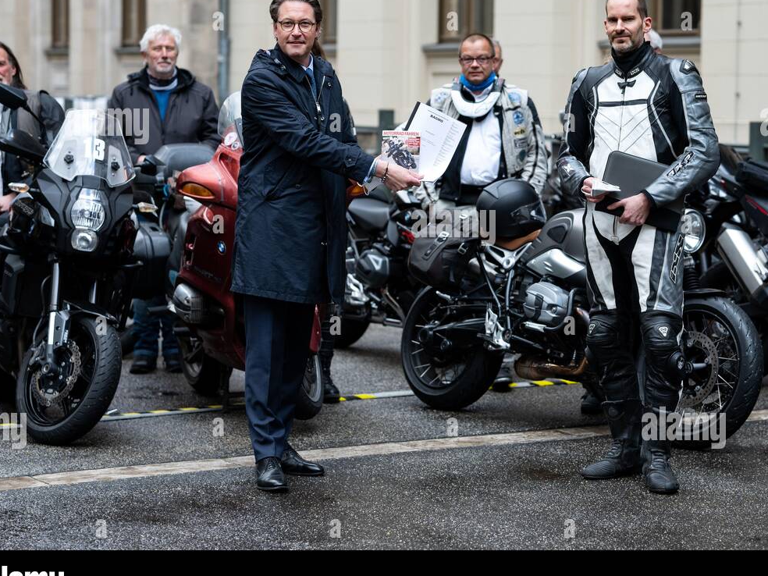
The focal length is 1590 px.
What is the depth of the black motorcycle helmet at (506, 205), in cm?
764.1
